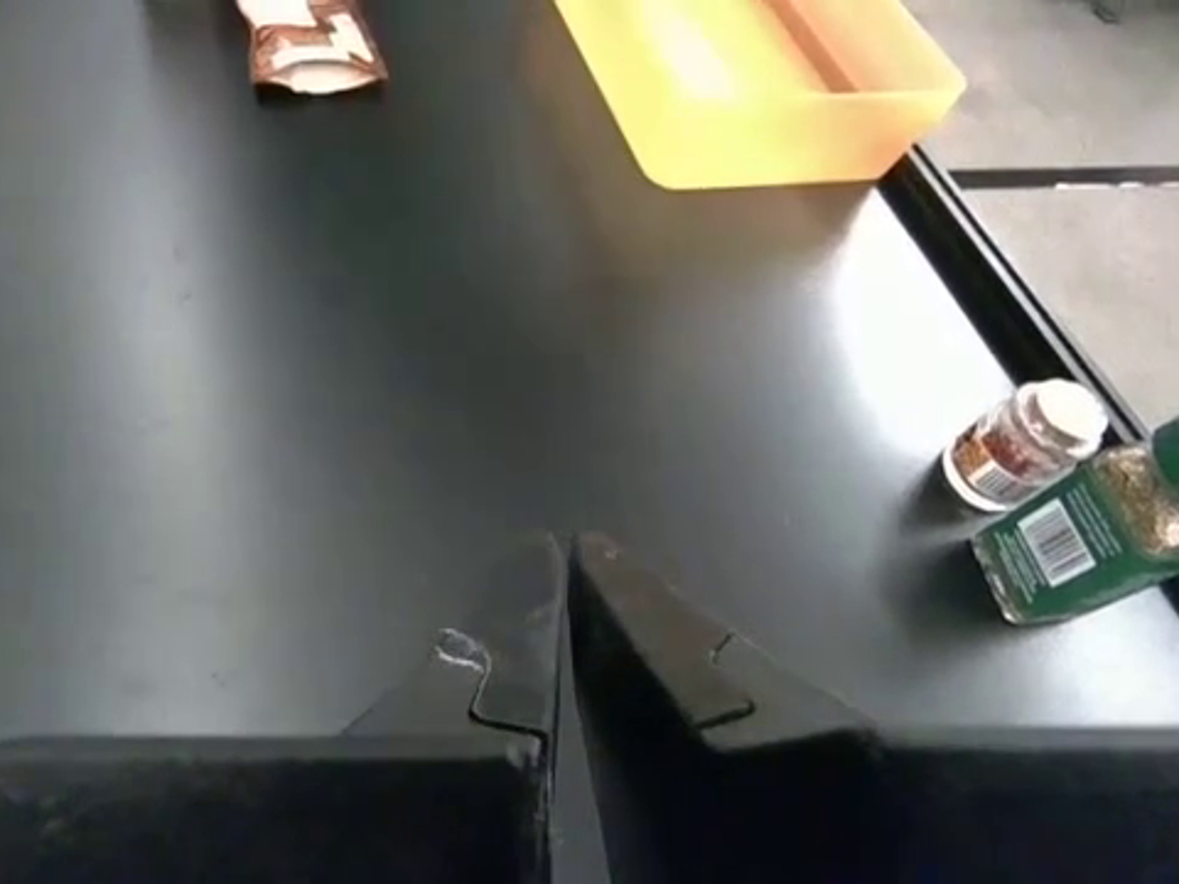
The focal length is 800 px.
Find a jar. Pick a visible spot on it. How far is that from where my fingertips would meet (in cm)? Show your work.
Where the fingertips would meet: at (576, 574), depth ≈ 10.9 cm
Jar: at (1163, 504), depth ≈ 27.6 cm
Forward = object depth - fingertip depth = 27.6 - 10.9 = 16.7 cm
Right of the fingertips ≈ 22.1 cm
Down from the fingertips ≈ 0.5 cm
Distance = √(forward² + right² + down²) = √(16.7² + 22.1² + 0.5²) = 27.7 cm
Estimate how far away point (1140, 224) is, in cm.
198.4
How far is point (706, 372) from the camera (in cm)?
39.0
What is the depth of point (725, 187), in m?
0.467
